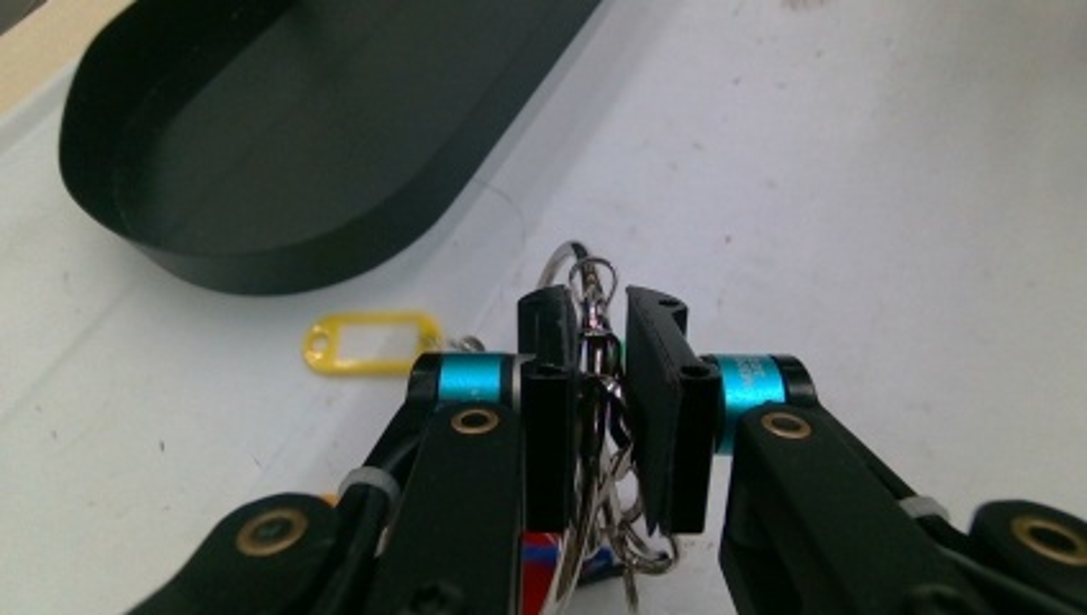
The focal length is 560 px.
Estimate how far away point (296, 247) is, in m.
0.178
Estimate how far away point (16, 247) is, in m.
0.216
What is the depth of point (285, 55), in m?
0.255
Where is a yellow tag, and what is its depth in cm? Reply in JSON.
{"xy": [321, 344], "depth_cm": 19.3}
